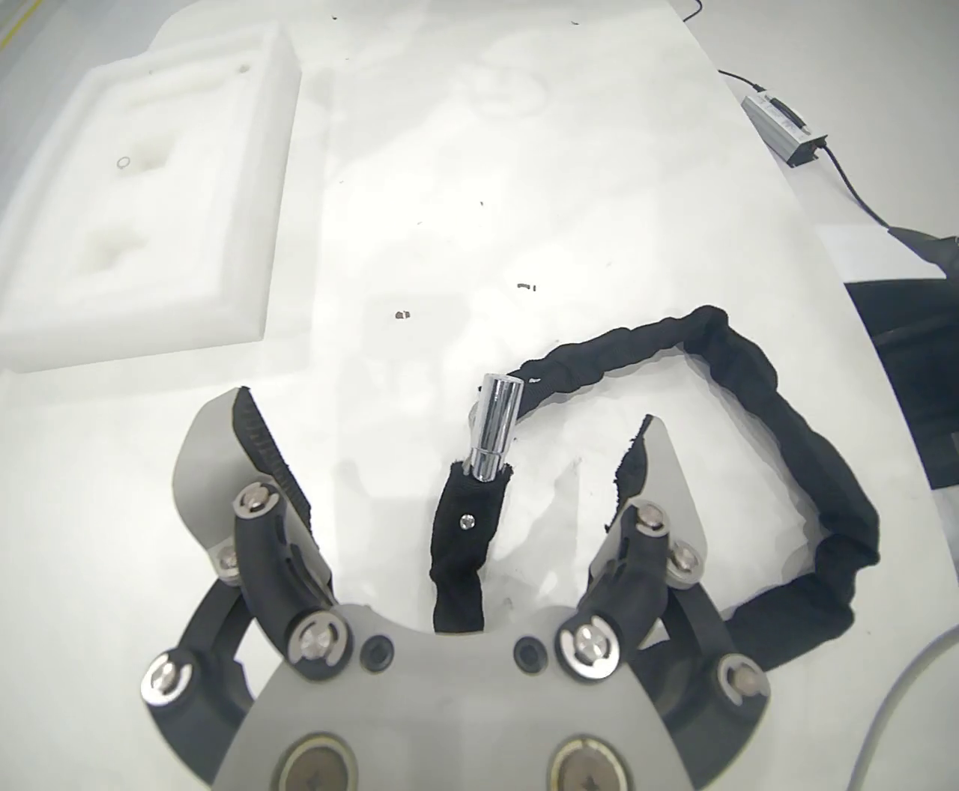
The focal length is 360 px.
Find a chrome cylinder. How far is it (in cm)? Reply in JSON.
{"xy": [495, 426], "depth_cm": 15.6}
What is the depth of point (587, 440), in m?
0.191
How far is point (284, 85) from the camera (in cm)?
28.6
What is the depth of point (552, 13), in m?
0.335
